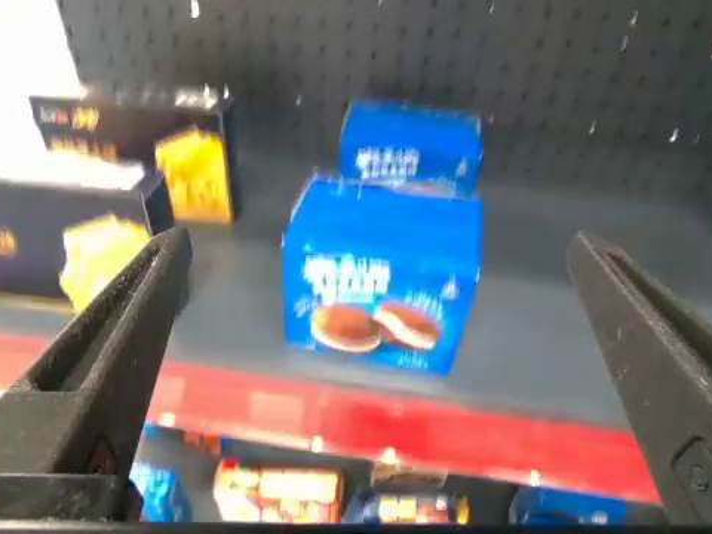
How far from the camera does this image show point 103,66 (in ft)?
1.67

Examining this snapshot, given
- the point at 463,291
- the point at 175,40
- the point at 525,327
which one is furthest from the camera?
the point at 175,40

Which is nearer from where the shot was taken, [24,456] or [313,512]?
[24,456]

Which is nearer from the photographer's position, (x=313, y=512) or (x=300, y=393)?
(x=300, y=393)

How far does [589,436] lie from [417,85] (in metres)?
0.32

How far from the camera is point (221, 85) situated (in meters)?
0.49

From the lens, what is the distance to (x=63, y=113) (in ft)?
1.24

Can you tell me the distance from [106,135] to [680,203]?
0.53m

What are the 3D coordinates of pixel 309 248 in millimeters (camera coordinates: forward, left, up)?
(270, 26, 10)

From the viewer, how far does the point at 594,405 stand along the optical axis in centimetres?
30.5

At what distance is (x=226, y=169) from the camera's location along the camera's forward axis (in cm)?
39.9

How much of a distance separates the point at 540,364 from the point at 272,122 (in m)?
0.35

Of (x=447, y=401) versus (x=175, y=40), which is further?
(x=175, y=40)

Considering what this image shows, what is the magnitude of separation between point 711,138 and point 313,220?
383 mm

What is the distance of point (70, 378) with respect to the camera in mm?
81

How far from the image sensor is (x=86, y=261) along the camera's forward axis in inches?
11.81

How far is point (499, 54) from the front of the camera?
41.9 cm

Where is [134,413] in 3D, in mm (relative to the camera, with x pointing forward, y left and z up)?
(91, 42, -28)

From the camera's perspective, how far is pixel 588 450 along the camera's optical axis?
29.9cm

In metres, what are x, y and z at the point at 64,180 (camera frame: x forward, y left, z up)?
(0.274, 0.168, 0.050)

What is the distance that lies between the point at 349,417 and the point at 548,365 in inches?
5.42

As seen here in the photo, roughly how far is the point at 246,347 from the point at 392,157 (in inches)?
7.16

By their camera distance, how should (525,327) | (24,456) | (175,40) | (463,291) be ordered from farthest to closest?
1. (175,40)
2. (525,327)
3. (463,291)
4. (24,456)
